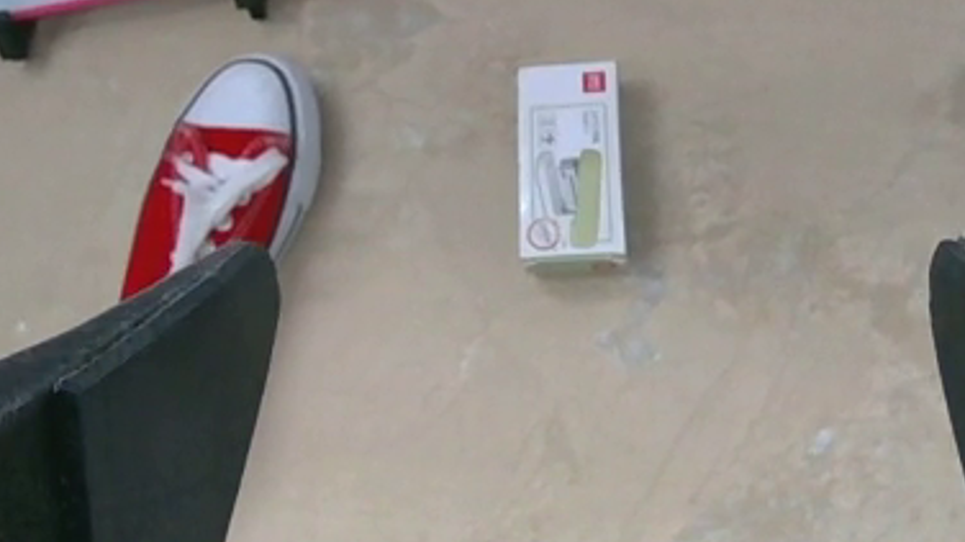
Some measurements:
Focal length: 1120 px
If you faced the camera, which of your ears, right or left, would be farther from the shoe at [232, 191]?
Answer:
left
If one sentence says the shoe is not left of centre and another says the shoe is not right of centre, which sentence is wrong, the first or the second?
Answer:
the first
